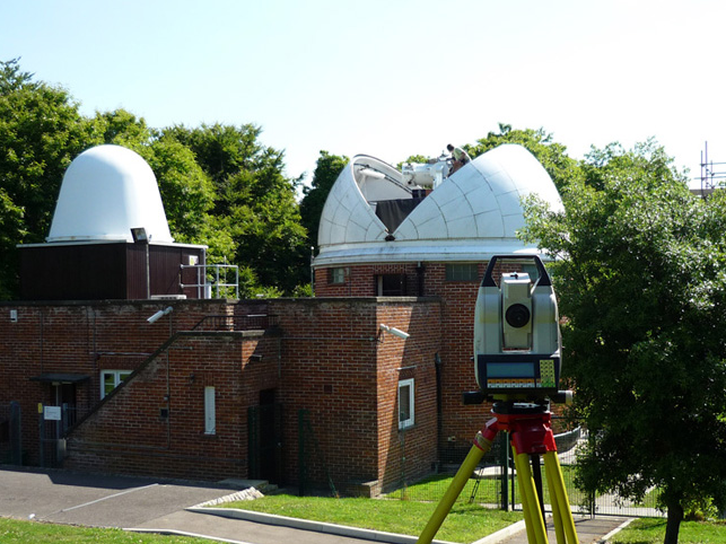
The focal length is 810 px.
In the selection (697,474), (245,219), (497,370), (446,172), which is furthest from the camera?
(245,219)

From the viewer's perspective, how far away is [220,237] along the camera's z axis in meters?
36.2

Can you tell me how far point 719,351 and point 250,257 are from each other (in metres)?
35.8

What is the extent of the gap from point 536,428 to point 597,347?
717 centimetres

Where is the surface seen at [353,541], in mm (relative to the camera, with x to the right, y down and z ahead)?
(-136, 4034, 12028)

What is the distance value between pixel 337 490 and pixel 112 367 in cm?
686

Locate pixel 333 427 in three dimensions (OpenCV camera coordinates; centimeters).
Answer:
(-64, 340, 1769)

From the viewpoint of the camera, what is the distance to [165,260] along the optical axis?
22.7 meters

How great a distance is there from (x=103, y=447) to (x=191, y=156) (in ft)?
68.1

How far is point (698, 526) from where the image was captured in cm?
1384

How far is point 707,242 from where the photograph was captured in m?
10.9

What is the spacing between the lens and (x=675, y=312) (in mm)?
10854

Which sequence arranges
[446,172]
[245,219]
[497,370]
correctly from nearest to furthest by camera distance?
[497,370], [446,172], [245,219]

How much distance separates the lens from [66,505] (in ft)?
47.5

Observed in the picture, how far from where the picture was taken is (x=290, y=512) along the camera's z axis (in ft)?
43.8

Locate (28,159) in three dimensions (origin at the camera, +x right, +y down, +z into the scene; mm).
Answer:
(-11467, -3846, 28816)

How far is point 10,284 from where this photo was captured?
93.0 feet

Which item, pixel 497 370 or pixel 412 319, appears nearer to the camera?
pixel 497 370

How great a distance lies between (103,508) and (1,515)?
1587mm

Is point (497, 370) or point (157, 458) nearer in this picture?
point (497, 370)

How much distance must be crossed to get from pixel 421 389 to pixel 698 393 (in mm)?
10168

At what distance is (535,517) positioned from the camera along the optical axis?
165 inches

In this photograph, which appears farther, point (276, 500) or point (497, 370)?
point (276, 500)
